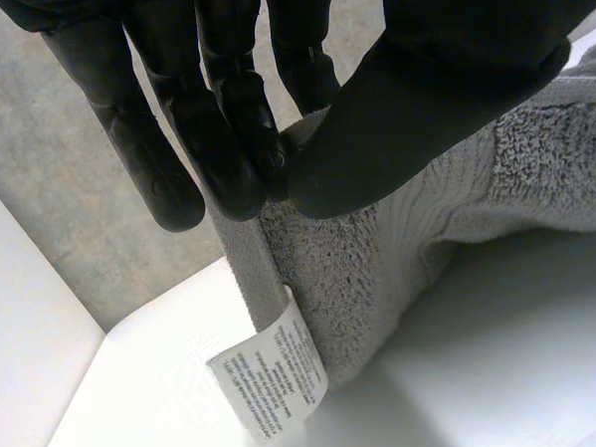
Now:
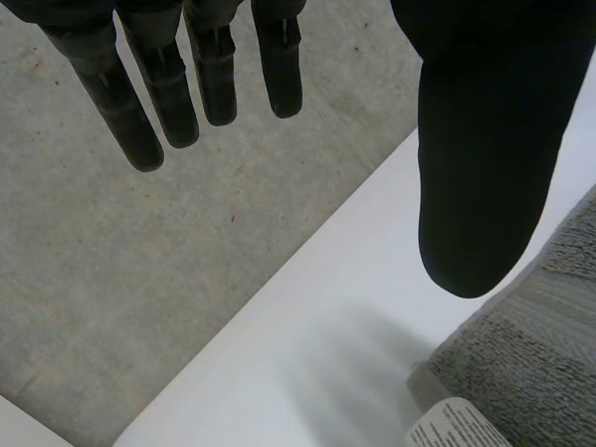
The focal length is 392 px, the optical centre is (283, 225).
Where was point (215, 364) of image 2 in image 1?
[216, 275]
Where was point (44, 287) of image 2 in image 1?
[95, 181]
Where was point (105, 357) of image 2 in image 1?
[129, 251]
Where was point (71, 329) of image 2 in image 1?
[107, 220]
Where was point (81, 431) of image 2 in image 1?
[96, 305]
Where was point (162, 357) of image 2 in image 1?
[173, 264]
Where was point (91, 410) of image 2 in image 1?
[107, 290]
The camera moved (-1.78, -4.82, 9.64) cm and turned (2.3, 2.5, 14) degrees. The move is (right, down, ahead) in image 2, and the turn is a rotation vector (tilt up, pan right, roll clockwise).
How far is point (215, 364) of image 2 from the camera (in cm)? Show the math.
Same point in image 1: (216, 275)
Lens distortion: small
Without the rotation = (216, 275) rotated by (-2.3, -2.5, -14) degrees = (214, 308)
Disparity in y = 308 − 364 = -56 px
Pixels from centre = 308 − 225 = 83 px
Depth = (focal length × move down − pixels from centre × move ahead) ÷ disparity = (392 × (-4.82) − 83 × 9.64) ÷ (-56) = (-1889.44 − 800.12) ÷ (-56) = -2689.56 ÷ (-56) = 48.0 cm
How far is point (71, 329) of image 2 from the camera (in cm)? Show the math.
Same point in image 1: (107, 220)
Lens distortion: small
Without the rotation = (107, 220) rotated by (-2.3, -2.5, -14) degrees = (92, 281)
Disparity in y = 281 − 329 = -48 px
Pixels from centre = 281 − 225 = 56 px
Depth = (focal length × move down − pixels from centre × move ahead) ÷ disparity = (392 × (-4.82) − 56 × 9.64) ÷ (-48) = (-1889.44 − 539.84) ÷ (-48) = -2429.28 ÷ (-48) = 50.6 cm
